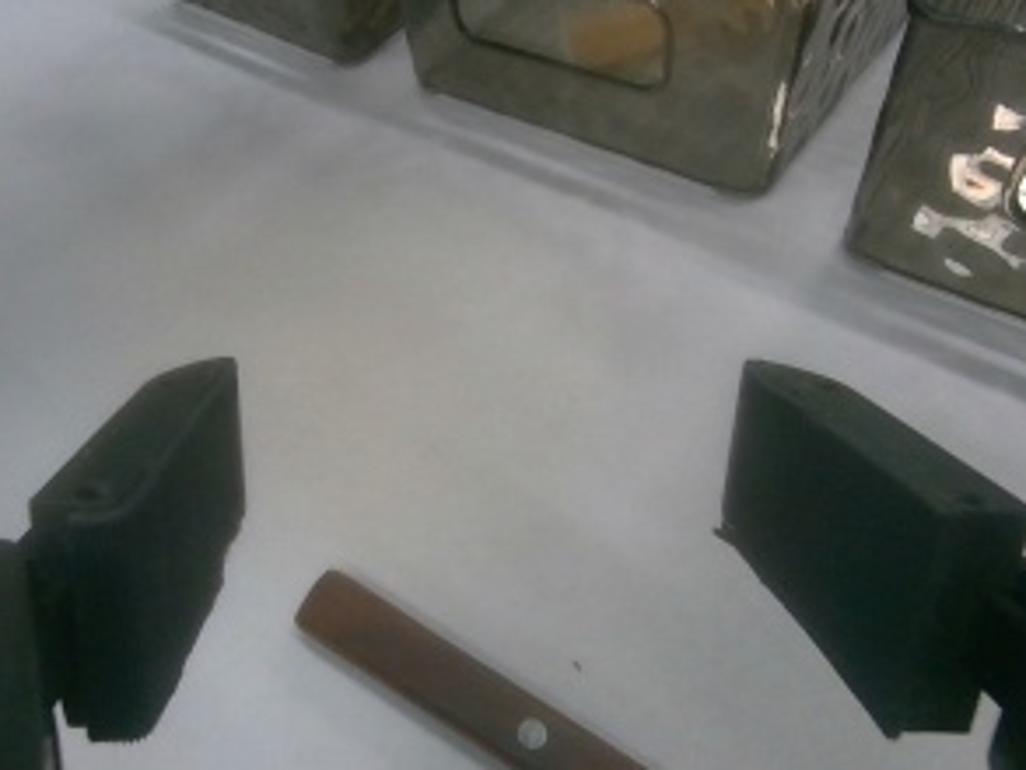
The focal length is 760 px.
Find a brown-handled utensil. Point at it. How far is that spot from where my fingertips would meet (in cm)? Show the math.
Where the fingertips would meet: at (476, 398), depth ≈ 11.2 cm
Brown-handled utensil: at (456, 677), depth ≈ 16.6 cm
Forward = object depth − fingertip depth = 16.6 − 11.2 = 5.4 cm
Right of the fingertips ≈ 0.0 cm
Down from the fingertips ≈ 6.4 cm
Distance = √(forward² + right² + down²) = √(5.4² + 0.0² + 6.4²) = 8.4 cm
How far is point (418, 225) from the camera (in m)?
0.269
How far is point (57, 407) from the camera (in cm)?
24.8
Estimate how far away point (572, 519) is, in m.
0.192
